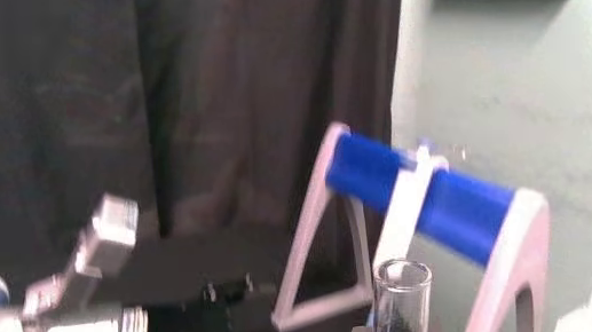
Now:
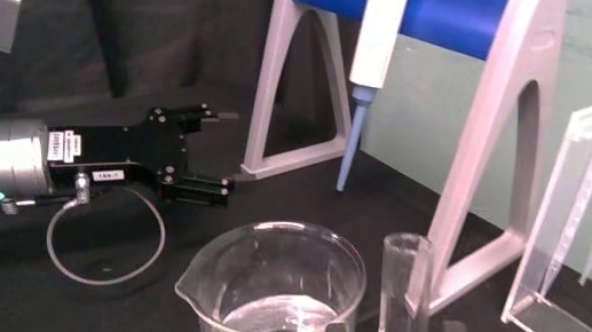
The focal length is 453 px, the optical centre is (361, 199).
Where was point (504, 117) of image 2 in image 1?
[502, 318]
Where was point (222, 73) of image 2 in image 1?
[257, 215]
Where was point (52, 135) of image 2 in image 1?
[125, 314]
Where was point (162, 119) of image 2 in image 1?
[213, 298]
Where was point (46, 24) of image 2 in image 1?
[115, 182]
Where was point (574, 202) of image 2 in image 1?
out of view
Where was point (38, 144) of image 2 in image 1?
[116, 326]
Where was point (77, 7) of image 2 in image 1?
[142, 167]
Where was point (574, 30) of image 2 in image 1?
[571, 193]
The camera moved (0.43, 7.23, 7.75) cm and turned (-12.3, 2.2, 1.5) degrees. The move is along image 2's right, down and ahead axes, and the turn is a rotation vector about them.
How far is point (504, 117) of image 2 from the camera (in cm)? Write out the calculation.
Same point in image 1: (502, 318)
Lens distortion: small
Corrected for the turn = (502, 318) rotated by (12.3, -2.2, -1.5) degrees = (481, 214)
Shift in y = 214 - 117 = 97 px
Pixels from centre = 214 - 199 = 15 px
Depth = (focal length × move down - pixels from centre × move ahead) / shift = (453 × 7.23 - 15 × 7.75) / 97 = (3275.19 - 116.25) / 97 = 3158.94 / 97 = 32.6 cm
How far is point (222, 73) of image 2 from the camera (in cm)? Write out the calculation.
Same point in image 1: (257, 215)
Lens distortion: small
Corrected for the turn = (257, 215) rotated by (12.3, -2.2, -1.5) degrees = (236, 120)
Shift in y = 120 - 73 = 47 px
Pixels from centre = 120 - 199 = -79 px
Depth = (focal length × move down - pixels from centre × move ahead) / shift = (453 × 7.23 - (-79) × 7.75) / 47 = (3275.19 - (-612.25)) / 47 = 3887.44 / 47 = 82.7 cm
